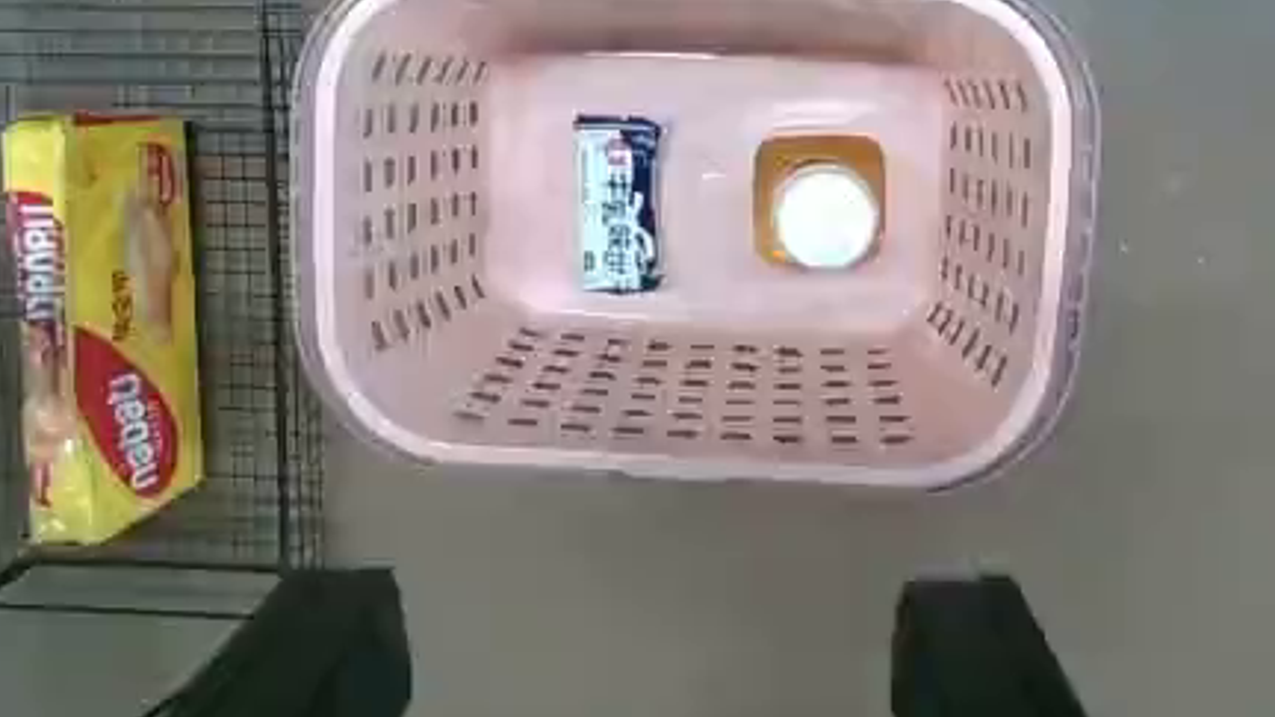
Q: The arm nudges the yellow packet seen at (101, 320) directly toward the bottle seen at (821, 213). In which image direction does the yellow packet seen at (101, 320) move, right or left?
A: right
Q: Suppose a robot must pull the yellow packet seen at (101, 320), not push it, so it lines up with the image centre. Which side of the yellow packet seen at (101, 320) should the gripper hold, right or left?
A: right
